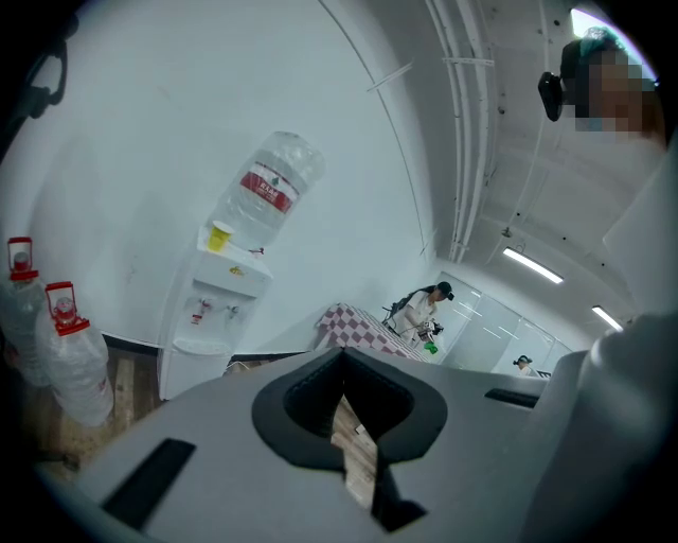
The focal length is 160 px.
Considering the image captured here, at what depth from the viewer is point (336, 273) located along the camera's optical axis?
131.1 cm

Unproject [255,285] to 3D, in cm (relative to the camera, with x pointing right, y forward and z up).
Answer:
(-31.0, 55.4, -5.3)

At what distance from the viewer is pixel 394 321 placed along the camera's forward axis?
5.533 feet

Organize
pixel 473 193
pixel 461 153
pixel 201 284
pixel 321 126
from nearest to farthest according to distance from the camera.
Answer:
pixel 201 284 < pixel 321 126 < pixel 461 153 < pixel 473 193

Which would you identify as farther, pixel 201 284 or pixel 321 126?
pixel 321 126

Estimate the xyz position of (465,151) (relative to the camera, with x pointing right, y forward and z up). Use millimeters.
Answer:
(1297, 1152, 1241)

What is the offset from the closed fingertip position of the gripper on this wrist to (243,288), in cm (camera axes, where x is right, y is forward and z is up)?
(-35.2, 41.2, -0.9)

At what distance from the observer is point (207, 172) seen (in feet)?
1.543

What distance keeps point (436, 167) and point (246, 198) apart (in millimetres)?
2349

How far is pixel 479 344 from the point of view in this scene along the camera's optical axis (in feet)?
8.491

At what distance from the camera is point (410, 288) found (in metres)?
3.118

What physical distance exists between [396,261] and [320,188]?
58.92 inches

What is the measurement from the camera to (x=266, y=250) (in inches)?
32.44

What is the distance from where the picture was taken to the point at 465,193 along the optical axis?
162.4 centimetres

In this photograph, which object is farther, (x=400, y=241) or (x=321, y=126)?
(x=400, y=241)

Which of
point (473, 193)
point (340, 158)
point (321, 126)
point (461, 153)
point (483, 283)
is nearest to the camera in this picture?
point (321, 126)

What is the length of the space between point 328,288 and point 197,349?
3.285ft

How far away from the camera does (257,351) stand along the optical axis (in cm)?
109.5

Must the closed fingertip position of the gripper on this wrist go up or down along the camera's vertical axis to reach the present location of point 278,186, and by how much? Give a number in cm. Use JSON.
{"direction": "up", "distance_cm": 34.3}

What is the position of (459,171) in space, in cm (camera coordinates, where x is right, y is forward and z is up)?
(138.7, 141.4, 116.3)

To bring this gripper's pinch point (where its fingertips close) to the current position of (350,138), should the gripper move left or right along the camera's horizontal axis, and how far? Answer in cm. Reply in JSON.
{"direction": "right", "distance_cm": 5.8}

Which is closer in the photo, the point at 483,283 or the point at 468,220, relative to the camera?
the point at 468,220

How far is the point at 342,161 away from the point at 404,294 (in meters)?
2.649

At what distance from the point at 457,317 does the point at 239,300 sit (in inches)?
156.63

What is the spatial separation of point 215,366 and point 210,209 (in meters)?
0.697

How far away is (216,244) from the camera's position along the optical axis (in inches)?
16.02

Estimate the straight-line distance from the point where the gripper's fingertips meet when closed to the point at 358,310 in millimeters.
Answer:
1542
